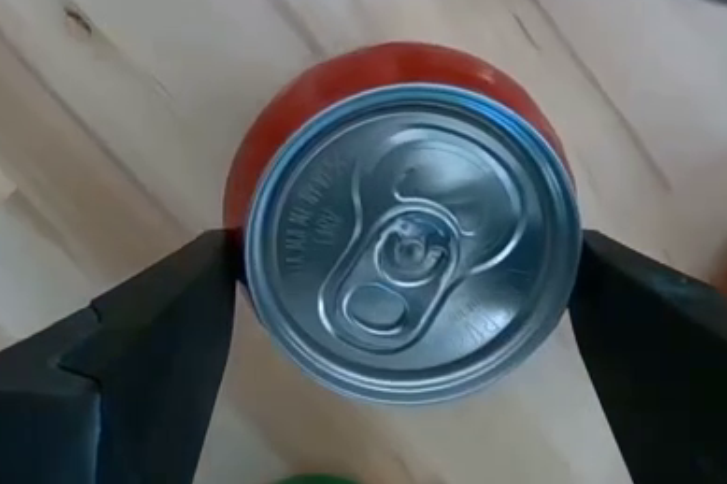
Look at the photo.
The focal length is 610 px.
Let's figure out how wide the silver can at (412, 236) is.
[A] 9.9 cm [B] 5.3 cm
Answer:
B
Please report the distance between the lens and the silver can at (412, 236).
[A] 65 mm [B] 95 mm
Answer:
B
